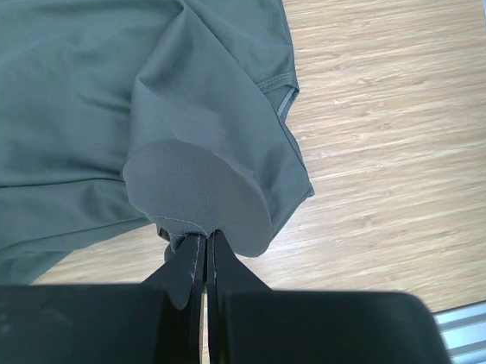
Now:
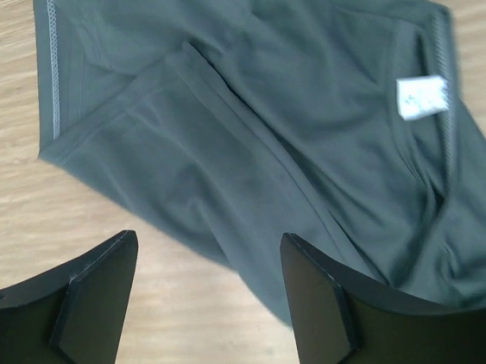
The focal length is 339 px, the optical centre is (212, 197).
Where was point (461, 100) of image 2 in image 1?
out of view
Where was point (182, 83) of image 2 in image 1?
out of view
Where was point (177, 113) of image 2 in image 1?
out of view
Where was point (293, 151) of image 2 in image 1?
out of view
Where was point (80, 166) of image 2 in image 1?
out of view
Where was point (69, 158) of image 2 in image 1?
out of view
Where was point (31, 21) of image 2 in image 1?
out of view
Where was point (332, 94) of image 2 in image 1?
out of view
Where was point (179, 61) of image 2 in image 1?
out of view
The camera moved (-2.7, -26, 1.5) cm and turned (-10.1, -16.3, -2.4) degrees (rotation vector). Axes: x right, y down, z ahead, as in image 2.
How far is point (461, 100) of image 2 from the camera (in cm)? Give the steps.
In image 1: out of view, so can't triangulate
Depth by eye ≈ 23.4 cm
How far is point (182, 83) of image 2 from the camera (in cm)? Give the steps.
In image 1: out of view, so can't triangulate
Depth by eye ≈ 27.0 cm
